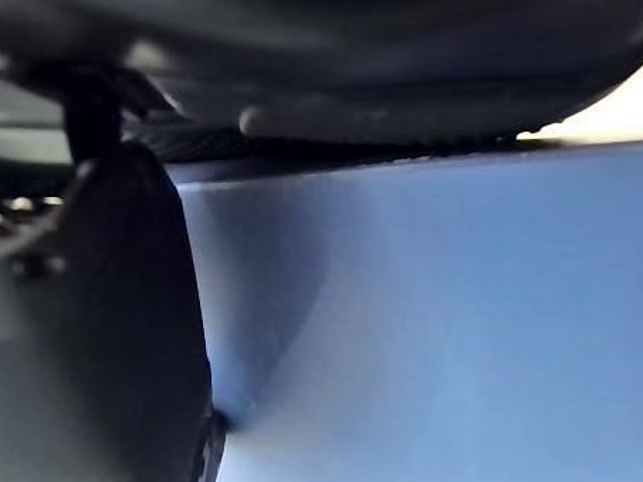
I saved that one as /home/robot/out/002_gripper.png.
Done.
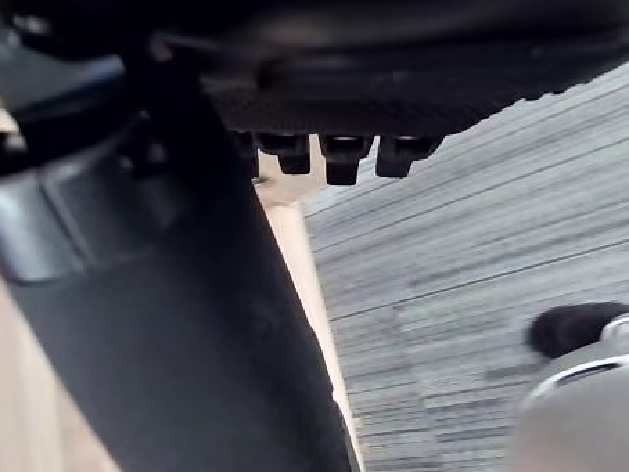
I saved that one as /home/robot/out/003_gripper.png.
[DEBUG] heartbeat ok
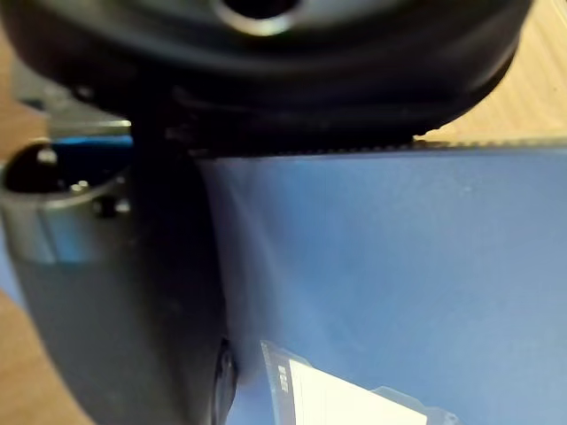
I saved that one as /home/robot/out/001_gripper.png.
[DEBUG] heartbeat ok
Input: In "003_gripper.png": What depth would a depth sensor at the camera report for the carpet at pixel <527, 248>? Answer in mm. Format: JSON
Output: {"answer_mm": 560}
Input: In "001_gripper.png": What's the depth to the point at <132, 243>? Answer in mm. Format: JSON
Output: {"answer_mm": 64}
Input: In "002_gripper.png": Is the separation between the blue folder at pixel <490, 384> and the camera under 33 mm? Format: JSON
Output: {"answer": false}
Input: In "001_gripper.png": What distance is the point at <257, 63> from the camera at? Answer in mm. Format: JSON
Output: {"answer_mm": 50}
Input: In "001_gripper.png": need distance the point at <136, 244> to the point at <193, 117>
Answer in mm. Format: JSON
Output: {"answer_mm": 33}
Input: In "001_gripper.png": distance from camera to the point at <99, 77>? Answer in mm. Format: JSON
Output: {"answer_mm": 53}
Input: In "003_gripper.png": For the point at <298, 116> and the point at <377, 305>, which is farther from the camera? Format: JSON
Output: {"answer": "point at <377, 305>"}
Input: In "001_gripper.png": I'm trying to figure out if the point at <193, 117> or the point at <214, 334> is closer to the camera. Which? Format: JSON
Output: {"answer": "point at <193, 117>"}
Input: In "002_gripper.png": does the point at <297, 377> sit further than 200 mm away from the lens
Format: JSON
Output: {"answer": false}
